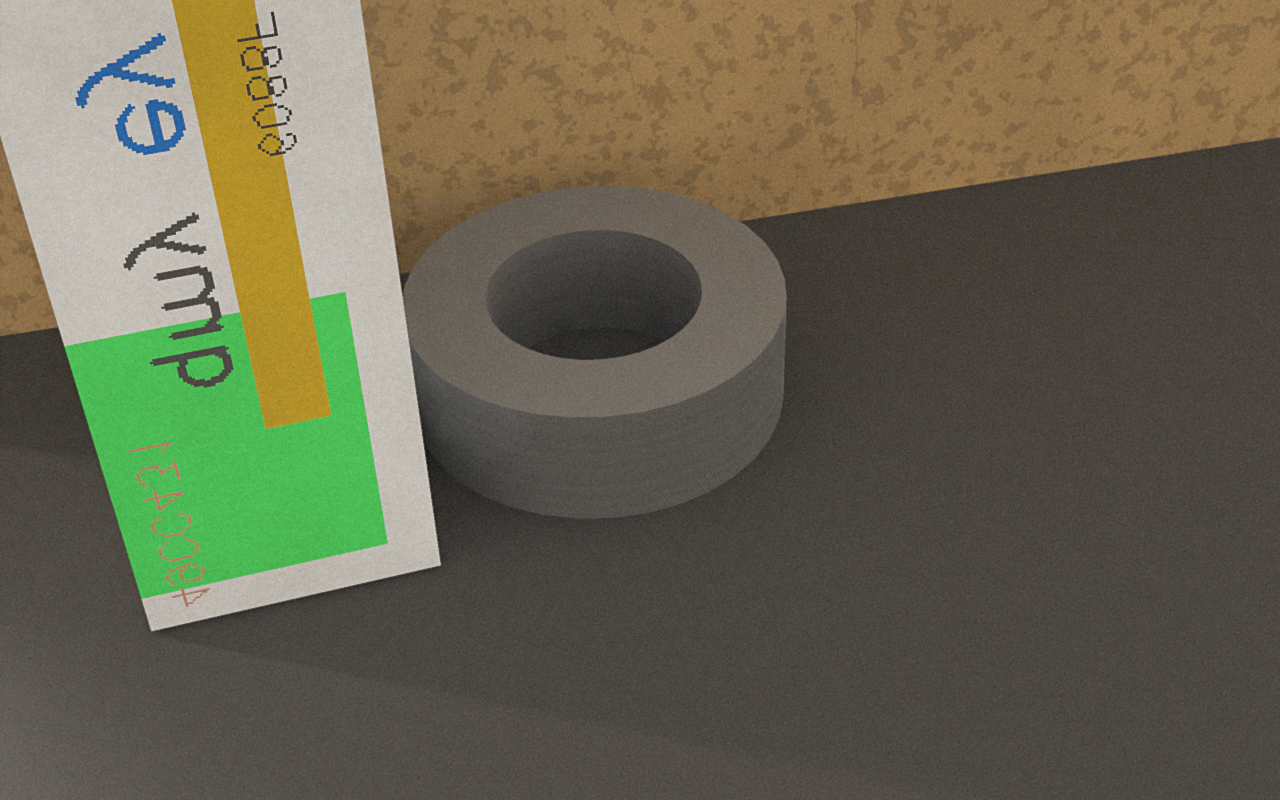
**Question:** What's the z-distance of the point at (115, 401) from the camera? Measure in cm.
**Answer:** Approximately 20.9 centimeters.

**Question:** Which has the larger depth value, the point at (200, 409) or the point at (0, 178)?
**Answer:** The point at (0, 178) is deeper.

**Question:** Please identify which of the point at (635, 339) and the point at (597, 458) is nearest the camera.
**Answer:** the point at (597, 458)

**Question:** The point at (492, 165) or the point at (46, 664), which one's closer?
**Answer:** Going with the point at (46, 664).

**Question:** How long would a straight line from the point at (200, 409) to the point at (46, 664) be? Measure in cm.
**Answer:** ~4.5 centimeters

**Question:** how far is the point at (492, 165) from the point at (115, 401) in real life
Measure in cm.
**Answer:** Roughly 9.4 centimeters in a straight line.

